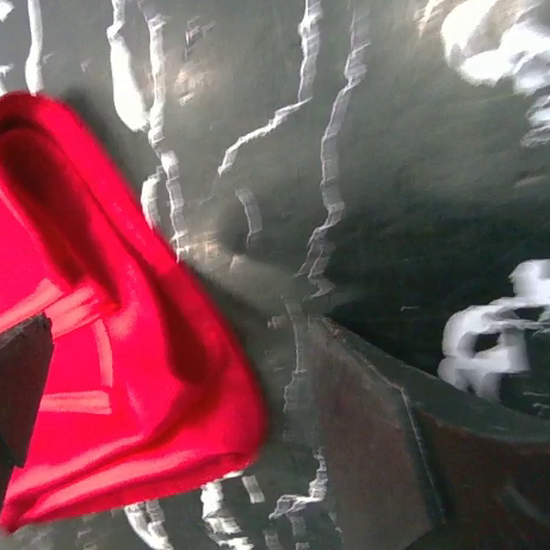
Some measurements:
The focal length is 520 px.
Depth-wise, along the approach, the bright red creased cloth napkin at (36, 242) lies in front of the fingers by 0.034 metres.
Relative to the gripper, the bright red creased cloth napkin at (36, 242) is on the left.
